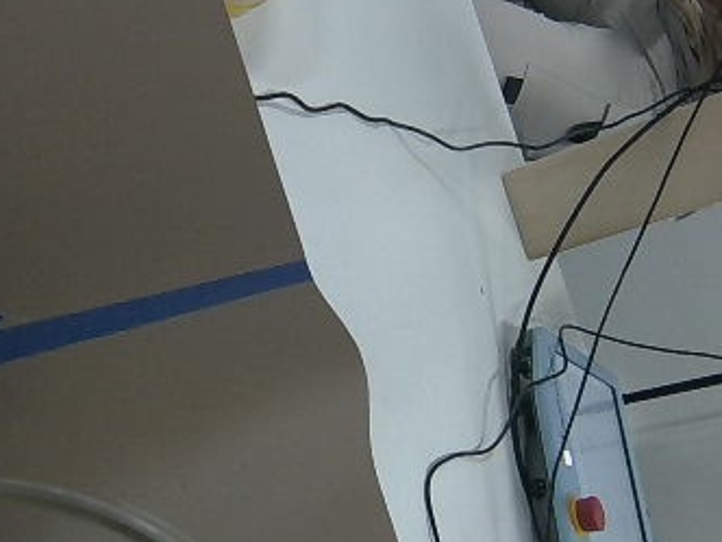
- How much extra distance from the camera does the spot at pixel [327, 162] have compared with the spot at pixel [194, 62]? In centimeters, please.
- About 29.8 centimeters
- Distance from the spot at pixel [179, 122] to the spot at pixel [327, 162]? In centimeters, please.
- About 32.5 centimeters
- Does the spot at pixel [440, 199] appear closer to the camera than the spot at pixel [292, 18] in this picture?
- Nope
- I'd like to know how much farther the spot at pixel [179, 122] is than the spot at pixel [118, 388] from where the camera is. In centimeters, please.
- About 7.4 centimeters
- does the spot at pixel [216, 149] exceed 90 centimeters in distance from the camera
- Nope
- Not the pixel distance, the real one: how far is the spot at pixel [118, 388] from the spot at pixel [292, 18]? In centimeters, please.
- About 47.0 centimeters
